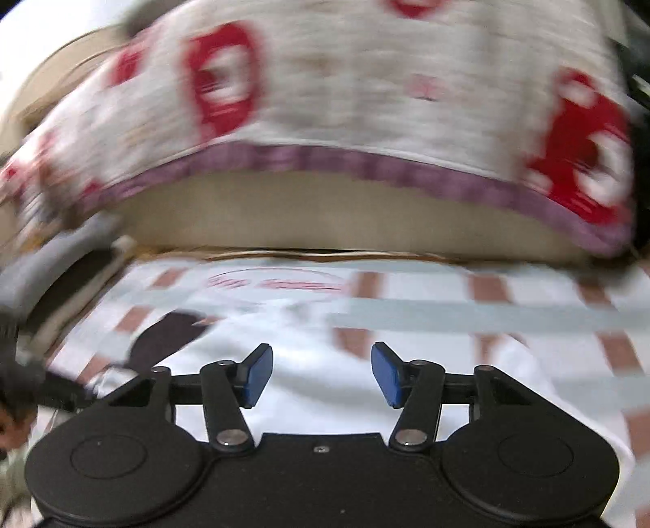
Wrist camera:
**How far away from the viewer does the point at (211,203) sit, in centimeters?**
About 59.3 centimeters.

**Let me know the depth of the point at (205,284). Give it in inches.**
21.3 inches, roughly.

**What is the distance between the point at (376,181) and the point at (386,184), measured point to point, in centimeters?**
Roughly 1.6 centimeters.

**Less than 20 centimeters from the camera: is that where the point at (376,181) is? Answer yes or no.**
No

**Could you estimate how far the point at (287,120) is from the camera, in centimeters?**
Depth: 43.2 centimeters.

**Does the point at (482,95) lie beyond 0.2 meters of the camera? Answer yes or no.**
Yes

